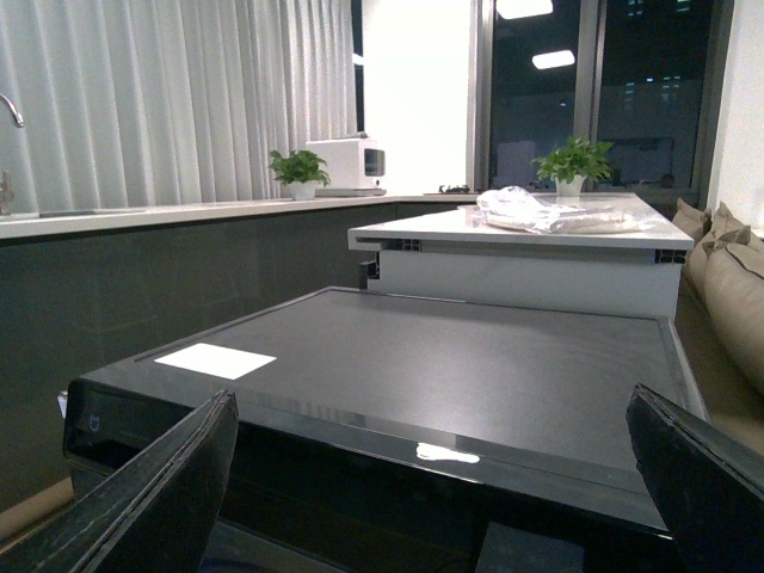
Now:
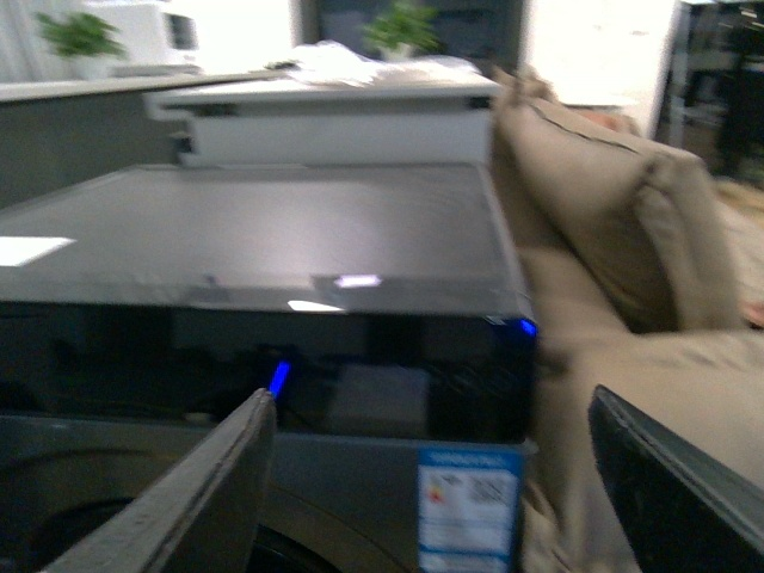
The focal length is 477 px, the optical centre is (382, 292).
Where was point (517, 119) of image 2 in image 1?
[708, 263]
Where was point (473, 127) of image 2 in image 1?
[661, 280]
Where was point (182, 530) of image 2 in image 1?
on the gripper
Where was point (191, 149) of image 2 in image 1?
[378, 277]
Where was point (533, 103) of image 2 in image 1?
[729, 248]
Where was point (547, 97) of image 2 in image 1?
[746, 241]
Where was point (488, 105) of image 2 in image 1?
[679, 259]
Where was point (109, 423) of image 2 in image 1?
[283, 549]
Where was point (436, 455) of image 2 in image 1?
out of view
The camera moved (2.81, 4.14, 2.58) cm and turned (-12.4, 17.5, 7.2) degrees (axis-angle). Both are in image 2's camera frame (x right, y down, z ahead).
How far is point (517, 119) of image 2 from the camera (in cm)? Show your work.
Match in image 1: (708, 263)
Lens distortion: small
With the camera's turn undone = (708, 263) rotated by (12.4, -17.5, -7.2) degrees = (524, 139)
Parallax in y = 139 − 119 = 20 px
Pixels from centre = 139 − 292 = -153 px
Depth = (focal length × move down − pixels from centre × move ahead) ÷ parallax = (477 × 4.14 − (-153) × 2.58) ÷ 20 = (1974.78 − (-394.74)) ÷ 20 = 2369.52 ÷ 20 = 118.5 cm
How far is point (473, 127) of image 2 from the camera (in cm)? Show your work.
Match in image 1: (661, 280)
Lens distortion: small
With the camera's turn undone = (661, 280) rotated by (12.4, -17.5, -7.2) degrees = (487, 158)
Parallax in y = 158 − 127 = 31 px
Pixels from centre = 158 − 292 = -134 px
Depth = (focal length × move down − pixels from centre × move ahead) ÷ parallax = (477 × 4.14 − (-134) × 2.58) ÷ 31 = (1974.78 − (-345.72)) ÷ 31 = 2320.5 ÷ 31 = 74.9 cm
